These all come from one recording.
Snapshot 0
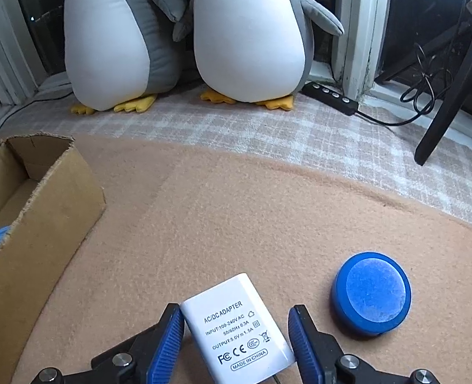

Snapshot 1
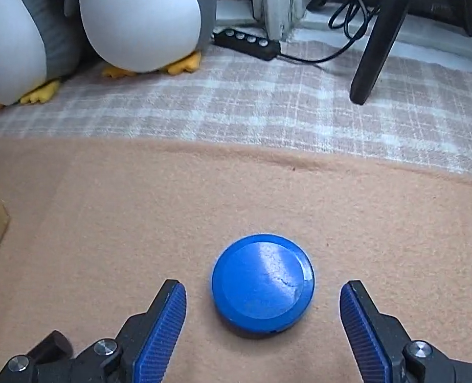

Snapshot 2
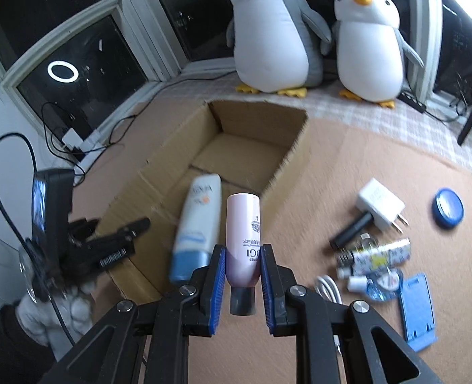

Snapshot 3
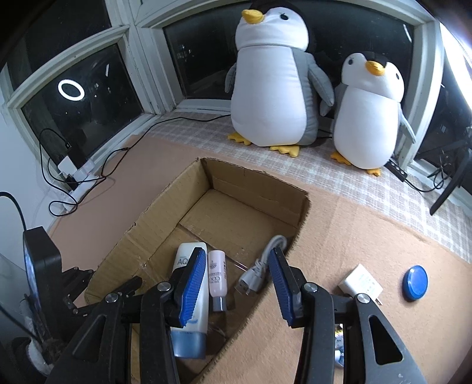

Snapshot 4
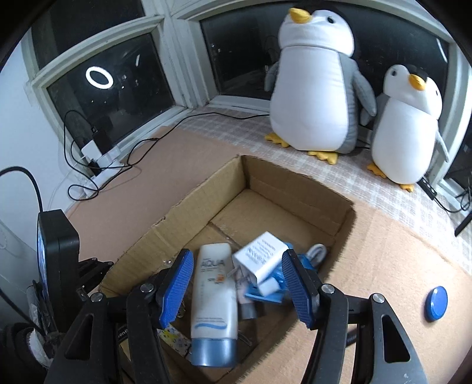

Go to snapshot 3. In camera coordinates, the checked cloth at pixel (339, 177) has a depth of 27 cm.
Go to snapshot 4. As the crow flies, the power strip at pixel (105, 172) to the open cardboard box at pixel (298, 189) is 44 cm.
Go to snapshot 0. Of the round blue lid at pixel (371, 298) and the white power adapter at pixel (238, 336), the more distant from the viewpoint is the round blue lid.
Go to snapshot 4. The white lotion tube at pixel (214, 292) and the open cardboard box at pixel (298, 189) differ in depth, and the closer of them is the white lotion tube.
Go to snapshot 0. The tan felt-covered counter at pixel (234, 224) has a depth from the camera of 17 cm.
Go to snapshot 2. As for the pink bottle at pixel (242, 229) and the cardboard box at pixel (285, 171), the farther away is the cardboard box.
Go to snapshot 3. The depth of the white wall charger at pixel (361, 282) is 15 cm.
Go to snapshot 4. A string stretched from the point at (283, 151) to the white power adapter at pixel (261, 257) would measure 23 cm.
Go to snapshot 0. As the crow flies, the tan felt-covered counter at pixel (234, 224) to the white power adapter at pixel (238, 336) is 9 cm.
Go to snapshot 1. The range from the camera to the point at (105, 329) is 15 cm.
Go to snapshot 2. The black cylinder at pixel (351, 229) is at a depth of 18 cm.
